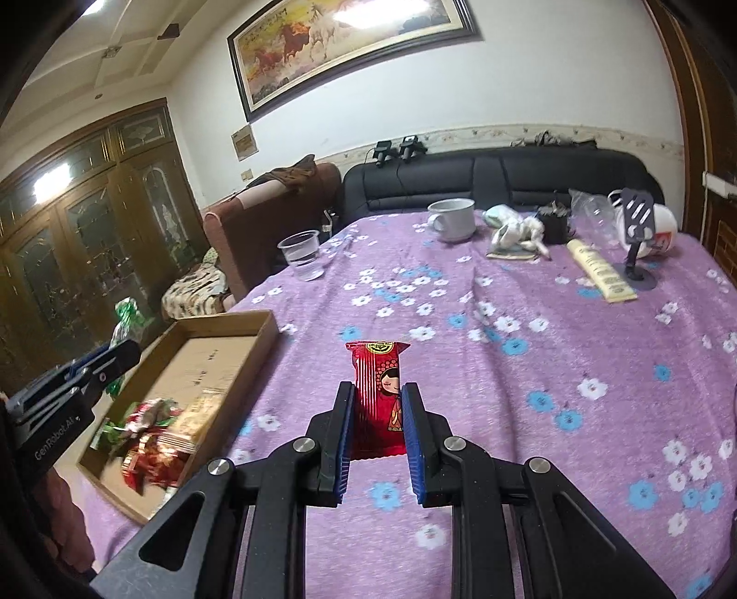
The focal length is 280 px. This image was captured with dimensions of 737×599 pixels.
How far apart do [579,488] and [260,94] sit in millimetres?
2679

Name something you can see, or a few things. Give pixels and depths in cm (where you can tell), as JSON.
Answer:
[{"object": "red snack packet", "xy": [380, 392], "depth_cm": 11.7}, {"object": "table", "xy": [530, 369], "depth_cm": 22.6}, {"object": "cardboard box", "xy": [258, 323]}]

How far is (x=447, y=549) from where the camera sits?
0.126 meters

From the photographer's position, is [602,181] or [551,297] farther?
[602,181]

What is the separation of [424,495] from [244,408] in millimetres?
259

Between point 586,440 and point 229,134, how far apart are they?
3.036 meters

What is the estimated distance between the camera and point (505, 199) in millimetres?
1193

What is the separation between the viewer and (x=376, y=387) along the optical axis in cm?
11.9

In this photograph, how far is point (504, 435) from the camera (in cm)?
17.3

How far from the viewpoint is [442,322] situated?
0.309m

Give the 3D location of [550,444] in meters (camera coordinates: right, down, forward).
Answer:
(0.128, 0.094, 0.165)

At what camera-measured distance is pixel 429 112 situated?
1335 millimetres

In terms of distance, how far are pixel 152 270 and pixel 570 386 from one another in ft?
11.331

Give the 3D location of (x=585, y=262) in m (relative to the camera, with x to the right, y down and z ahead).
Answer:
(0.290, -0.075, 0.310)

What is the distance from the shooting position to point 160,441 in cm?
18.9

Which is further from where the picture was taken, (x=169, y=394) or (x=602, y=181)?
(x=602, y=181)

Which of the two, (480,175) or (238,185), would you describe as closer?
(480,175)

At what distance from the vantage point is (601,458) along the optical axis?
136 mm
